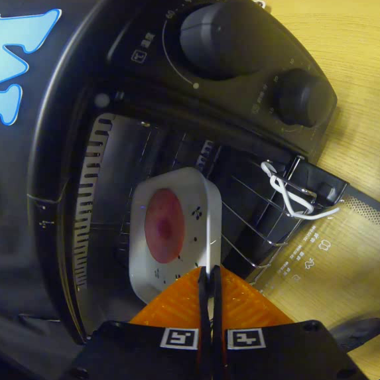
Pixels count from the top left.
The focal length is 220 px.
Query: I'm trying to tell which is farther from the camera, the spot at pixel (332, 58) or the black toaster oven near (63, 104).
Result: spot at pixel (332, 58)
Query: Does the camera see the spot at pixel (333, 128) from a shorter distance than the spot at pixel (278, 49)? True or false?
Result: false
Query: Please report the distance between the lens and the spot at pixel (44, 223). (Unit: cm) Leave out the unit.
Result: 7.1
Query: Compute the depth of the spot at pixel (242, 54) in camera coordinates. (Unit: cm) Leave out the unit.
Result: 6.1
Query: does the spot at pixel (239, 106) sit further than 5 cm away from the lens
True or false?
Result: true
